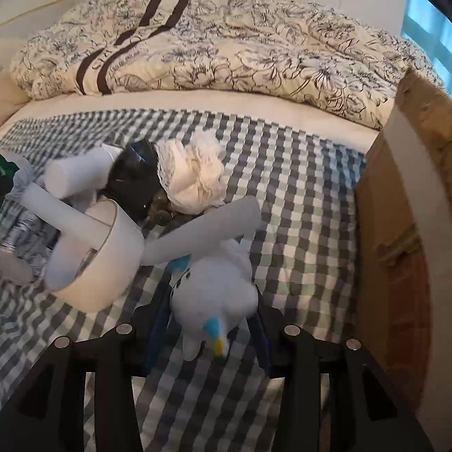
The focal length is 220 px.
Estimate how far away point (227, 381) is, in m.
0.116
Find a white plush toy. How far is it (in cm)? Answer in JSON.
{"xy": [215, 294], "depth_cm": 9.5}
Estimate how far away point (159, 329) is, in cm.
8.2
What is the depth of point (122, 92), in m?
0.370
